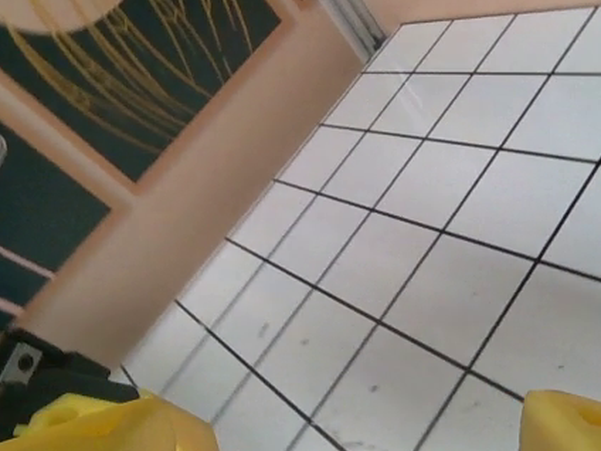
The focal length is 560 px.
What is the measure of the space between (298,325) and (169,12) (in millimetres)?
434

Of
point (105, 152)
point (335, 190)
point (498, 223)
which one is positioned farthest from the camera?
point (105, 152)

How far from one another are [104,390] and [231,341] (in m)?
0.418

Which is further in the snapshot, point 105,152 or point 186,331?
point 105,152

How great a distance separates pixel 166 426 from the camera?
0.092m

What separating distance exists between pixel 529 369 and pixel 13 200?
58.2 centimetres

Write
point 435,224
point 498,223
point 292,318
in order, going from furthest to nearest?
point 292,318 → point 435,224 → point 498,223

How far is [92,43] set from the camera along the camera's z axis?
2.207 feet

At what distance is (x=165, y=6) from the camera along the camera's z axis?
0.706 metres

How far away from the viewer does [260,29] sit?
0.779 metres

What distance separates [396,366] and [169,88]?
47.6 centimetres

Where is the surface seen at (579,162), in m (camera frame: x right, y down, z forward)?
(0.231, -0.052, 0.450)

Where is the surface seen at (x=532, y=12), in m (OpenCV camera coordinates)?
(0.266, -0.245, 0.622)

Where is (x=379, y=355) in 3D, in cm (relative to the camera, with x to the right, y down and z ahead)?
(6.5, 10.6, 45.8)

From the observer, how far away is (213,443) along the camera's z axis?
0.575ft

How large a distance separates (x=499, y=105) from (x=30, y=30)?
1.705 ft

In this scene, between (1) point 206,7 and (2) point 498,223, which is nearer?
(2) point 498,223

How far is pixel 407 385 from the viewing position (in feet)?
1.391

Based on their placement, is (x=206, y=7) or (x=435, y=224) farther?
(x=206, y=7)

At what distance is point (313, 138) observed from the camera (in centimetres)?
75.2

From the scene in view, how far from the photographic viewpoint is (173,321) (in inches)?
27.03

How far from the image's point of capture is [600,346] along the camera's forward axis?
1.147 feet

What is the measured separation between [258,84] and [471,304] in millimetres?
485
